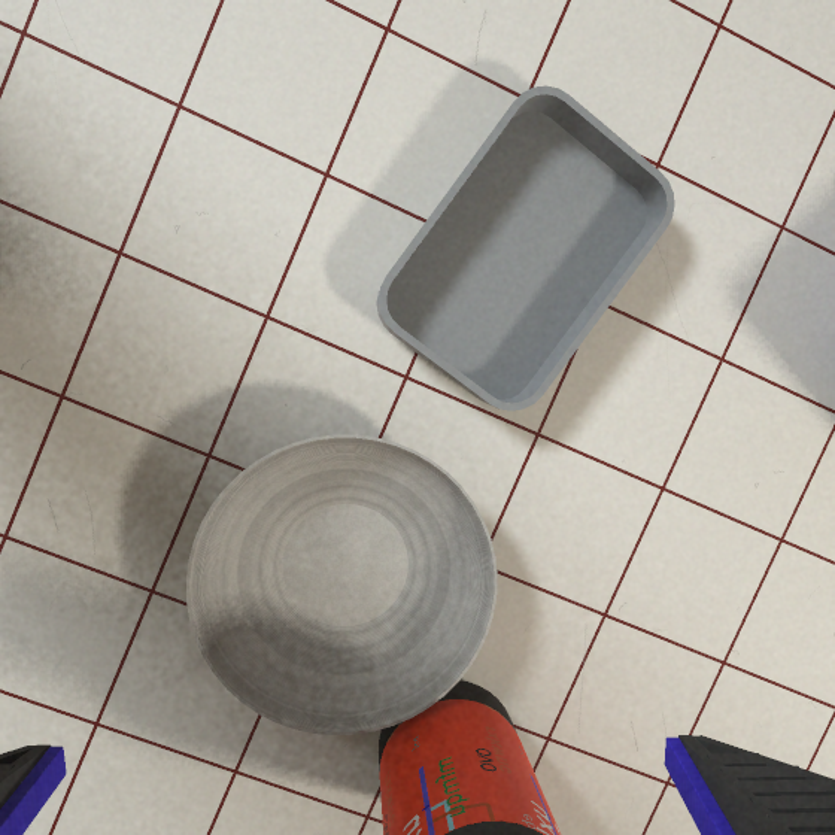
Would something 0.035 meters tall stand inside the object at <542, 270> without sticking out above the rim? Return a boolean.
False

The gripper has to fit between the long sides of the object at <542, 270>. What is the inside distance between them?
Approx. 0.061 meters

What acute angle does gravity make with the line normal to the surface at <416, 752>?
Approx. 90°

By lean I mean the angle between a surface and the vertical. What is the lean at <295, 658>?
Approx. 56°

